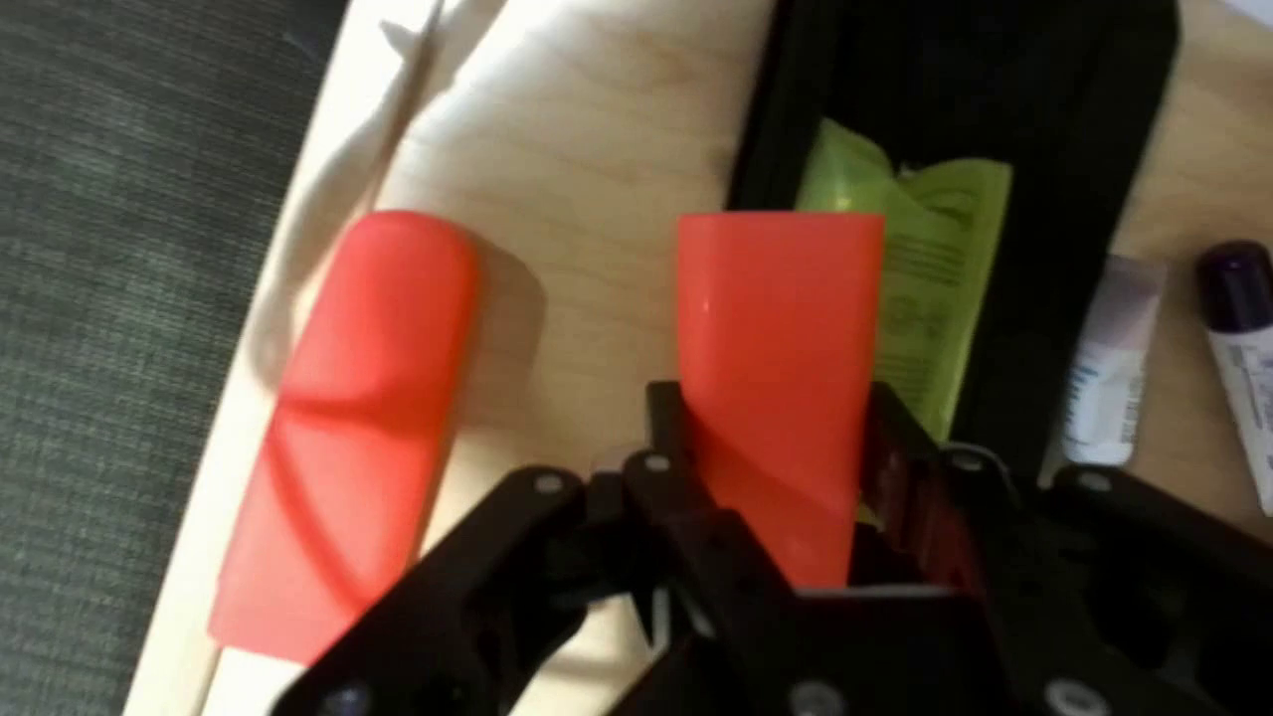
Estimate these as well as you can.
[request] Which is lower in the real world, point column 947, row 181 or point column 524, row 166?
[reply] point column 524, row 166
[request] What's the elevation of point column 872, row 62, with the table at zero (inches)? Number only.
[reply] 0.7
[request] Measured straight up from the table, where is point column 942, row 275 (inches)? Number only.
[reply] 1.0
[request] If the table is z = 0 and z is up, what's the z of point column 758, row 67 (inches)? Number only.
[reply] 0.0
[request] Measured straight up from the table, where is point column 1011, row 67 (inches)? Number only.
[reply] 0.6
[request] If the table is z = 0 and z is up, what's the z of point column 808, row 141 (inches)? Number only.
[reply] 0.8
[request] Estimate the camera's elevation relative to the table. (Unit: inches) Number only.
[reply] 7.4
